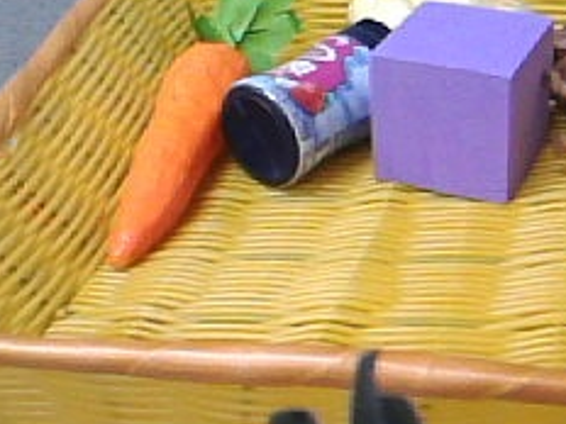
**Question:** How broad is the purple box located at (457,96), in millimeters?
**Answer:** 77 millimeters

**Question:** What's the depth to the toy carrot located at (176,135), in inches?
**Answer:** 19.6 inches

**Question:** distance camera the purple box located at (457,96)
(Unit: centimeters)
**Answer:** 47.2 centimeters

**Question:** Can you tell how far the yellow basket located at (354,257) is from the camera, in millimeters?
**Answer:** 459 millimeters

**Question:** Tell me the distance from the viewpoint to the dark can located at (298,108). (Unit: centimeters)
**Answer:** 49.2 centimeters

